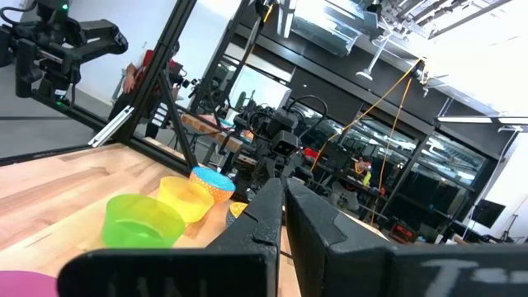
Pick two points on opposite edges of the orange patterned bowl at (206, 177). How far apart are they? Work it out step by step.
Real size ≈ 11.7 cm
Opposite edges: (194, 167), (229, 196)
Size in pixels = √((229 - 194)² + (196 - 167)²) = 45 px
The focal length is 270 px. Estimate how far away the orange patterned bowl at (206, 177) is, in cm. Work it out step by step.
Depth = focal length × real size / size in pixels = 270 × 11.7 / 45 = 70.2 cm
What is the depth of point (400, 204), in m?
4.518
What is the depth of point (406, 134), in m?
4.456
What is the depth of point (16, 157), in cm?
44.5
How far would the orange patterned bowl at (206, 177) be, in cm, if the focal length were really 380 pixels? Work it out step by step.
Depth = focal length × real size / size in pixels = 380 × 11.7 / 45 = 98.8 cm
